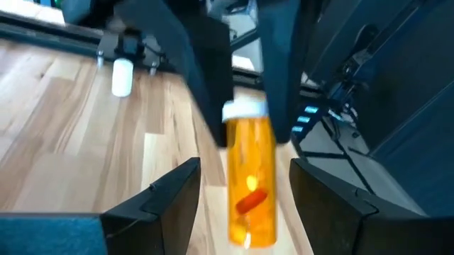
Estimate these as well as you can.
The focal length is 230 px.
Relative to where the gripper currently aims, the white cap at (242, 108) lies 0 cm to the left and 3 cm up.
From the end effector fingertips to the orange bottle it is 2 cm.
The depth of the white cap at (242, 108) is 10 cm.
